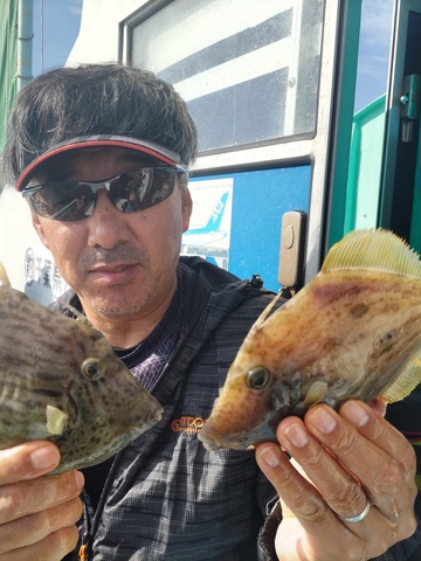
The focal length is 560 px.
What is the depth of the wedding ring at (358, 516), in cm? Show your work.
Opposite edges: (340, 520), (371, 504)
Physical span ≈ 2.1 cm
Span in pixels = √((371 − 340)² + (520 − 504)²) = 35 px
Distance = focal length × physical span ÷ span in pixels = 560 × 2.1 ÷ 35 = 33.6 cm
